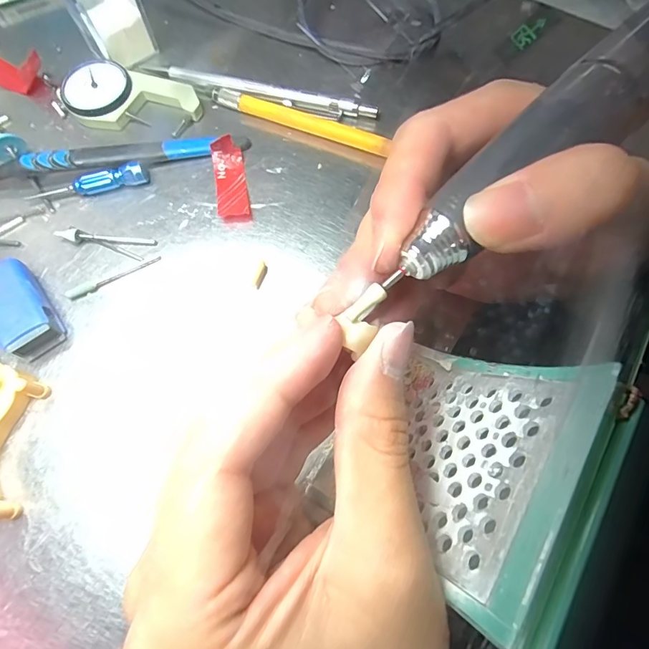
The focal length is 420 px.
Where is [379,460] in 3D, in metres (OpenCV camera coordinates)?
(0.014, 0.034, 0.106)

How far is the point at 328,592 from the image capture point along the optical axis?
9.8 cm

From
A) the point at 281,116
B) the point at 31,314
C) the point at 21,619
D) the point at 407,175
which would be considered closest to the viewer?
the point at 407,175

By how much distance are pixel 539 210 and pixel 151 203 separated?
0.616ft

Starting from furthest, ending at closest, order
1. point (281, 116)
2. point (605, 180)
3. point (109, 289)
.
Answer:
point (281, 116) → point (109, 289) → point (605, 180)

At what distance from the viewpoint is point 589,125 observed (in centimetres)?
11.3

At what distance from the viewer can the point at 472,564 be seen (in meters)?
0.111

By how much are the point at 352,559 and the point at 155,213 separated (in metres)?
0.187

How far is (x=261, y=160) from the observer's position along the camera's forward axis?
0.745 feet

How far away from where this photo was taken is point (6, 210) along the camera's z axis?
0.725 ft

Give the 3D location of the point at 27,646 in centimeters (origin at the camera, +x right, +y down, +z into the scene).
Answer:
(-10.8, 11.7, 15.4)

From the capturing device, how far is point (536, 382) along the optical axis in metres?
0.132

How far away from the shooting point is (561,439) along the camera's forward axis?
0.374 ft

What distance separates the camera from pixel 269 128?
23.9 centimetres

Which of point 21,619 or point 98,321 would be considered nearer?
point 21,619

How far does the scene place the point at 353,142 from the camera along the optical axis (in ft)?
0.739

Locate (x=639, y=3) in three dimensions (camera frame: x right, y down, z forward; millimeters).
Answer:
(396, -404, 533)

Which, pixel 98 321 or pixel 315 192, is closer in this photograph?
pixel 98 321

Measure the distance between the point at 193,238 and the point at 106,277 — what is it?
46 mm

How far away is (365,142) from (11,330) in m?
0.188

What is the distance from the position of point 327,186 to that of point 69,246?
0.133 metres

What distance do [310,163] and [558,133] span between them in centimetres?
13.8

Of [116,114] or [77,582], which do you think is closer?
[77,582]
